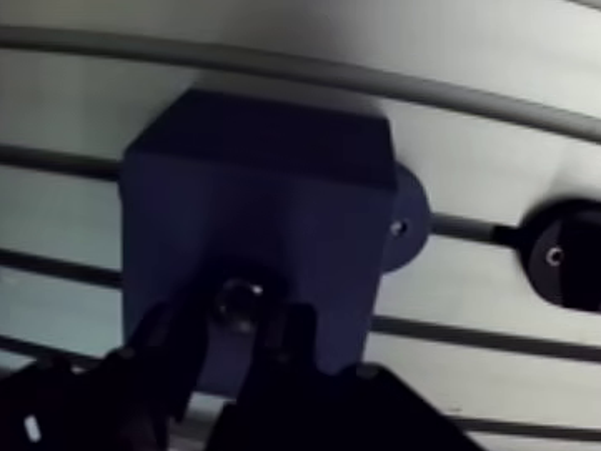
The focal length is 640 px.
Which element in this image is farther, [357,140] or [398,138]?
[398,138]

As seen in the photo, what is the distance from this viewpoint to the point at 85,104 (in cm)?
23.4

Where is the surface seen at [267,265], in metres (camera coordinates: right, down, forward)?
(-0.009, 0.011, 0.176)

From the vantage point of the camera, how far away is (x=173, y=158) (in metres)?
0.166

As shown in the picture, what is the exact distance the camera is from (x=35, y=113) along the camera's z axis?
0.779ft

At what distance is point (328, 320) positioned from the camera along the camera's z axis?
0.593 feet

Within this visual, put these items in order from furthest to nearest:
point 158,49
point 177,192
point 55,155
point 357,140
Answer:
point 55,155
point 158,49
point 357,140
point 177,192

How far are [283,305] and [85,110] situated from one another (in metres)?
0.123

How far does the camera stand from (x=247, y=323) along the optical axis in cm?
17.3

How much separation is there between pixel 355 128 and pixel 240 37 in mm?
53

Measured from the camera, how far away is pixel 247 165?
6.56 inches

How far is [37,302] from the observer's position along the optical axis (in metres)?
0.276

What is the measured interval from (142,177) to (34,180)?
0.352ft

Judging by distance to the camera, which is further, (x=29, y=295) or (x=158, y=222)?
(x=29, y=295)

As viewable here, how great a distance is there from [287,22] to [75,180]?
0.348 feet

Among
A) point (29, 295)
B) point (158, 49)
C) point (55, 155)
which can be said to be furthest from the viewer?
point (29, 295)

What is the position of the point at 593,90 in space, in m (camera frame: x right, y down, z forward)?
(0.107, -0.051, 0.214)

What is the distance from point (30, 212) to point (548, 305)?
0.734ft

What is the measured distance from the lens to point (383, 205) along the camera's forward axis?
166mm

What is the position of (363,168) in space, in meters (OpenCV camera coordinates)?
(0.018, -0.016, 0.177)

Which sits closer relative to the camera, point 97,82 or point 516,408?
point 97,82

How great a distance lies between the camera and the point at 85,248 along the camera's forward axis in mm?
262

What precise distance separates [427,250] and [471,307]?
33 millimetres
